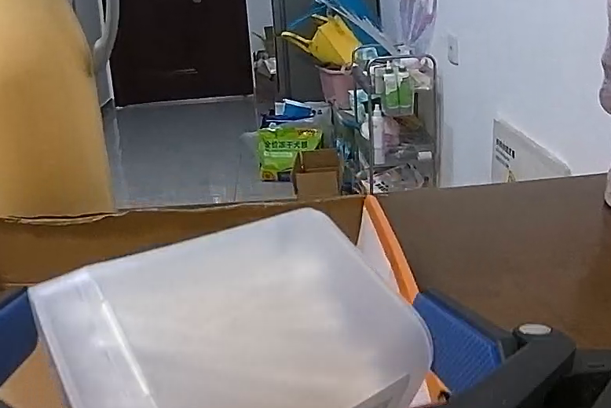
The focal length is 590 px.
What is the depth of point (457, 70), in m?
1.75
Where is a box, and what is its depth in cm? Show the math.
Position in the image: (318, 170)
Endpoints: (293, 173), (341, 173)
Apparent size = 341 - 293 = 48 px
Actual size ≈ 18.2 cm
Depth = focal length · actual size / apparent size = 590 · 18.2 / 48 = 223.7 cm
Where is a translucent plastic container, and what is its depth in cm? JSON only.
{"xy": [261, 337], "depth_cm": 12.0}
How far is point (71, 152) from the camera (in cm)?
50.6
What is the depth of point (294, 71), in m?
3.06
